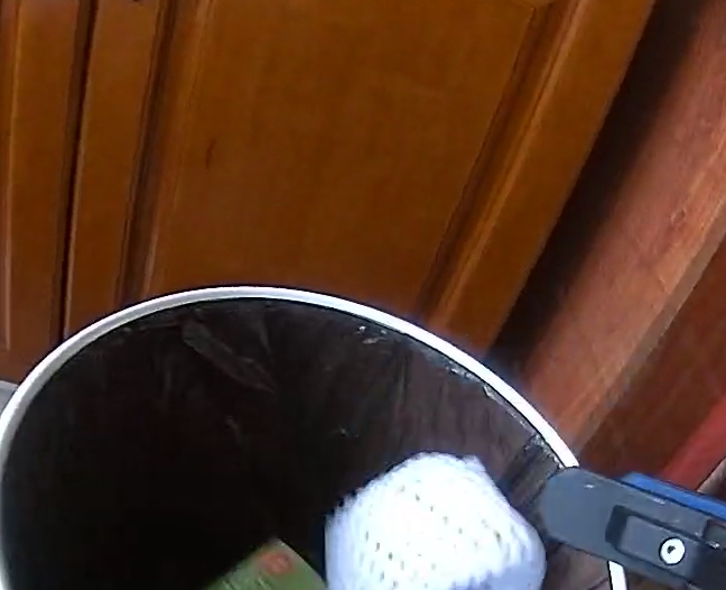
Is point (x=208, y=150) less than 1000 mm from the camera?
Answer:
yes
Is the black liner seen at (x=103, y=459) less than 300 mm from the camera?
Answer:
yes
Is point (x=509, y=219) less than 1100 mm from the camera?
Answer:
yes
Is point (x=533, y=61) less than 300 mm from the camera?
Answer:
no
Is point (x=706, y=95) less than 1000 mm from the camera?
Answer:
yes
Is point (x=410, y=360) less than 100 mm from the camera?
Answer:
no
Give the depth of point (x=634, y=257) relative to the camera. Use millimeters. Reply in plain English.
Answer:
Approximately 638 mm.
